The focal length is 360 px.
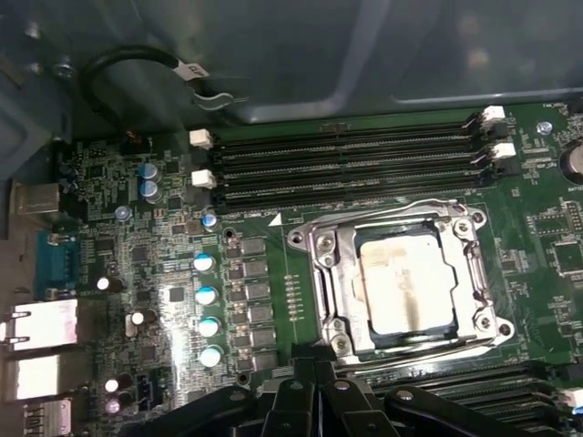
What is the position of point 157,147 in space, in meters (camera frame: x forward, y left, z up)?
(0.186, 0.070, 0.039)

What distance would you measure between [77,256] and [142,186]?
0.045 meters

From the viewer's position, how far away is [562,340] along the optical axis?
0.579 feet

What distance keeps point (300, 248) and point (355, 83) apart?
3.29 inches

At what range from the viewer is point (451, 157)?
192mm

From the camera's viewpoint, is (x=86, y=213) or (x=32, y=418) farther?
(x=86, y=213)

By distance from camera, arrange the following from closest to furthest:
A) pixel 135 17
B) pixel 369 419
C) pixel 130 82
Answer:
pixel 369 419
pixel 135 17
pixel 130 82

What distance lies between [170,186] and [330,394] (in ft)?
0.410

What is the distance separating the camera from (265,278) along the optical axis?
6.80 inches

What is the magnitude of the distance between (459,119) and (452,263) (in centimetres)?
8.2

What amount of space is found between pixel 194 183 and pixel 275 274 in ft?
0.188

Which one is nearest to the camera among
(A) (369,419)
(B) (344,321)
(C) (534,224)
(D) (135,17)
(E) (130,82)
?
(A) (369,419)

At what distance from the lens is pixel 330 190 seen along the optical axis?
18.5cm

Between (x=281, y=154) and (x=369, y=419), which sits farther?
(x=281, y=154)

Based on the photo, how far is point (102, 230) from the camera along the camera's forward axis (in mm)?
174

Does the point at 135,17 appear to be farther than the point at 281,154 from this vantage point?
No

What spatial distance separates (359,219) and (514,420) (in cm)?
11.5

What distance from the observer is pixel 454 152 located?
19.3 centimetres

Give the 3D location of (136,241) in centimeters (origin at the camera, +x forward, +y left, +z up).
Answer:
(17.4, 7.5, -0.9)

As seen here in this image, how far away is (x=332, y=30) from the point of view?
0.139 m

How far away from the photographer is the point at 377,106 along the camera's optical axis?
192 millimetres

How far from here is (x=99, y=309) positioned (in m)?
0.158

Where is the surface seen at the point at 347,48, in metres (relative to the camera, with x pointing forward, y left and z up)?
(0.150, -0.024, 0.073)
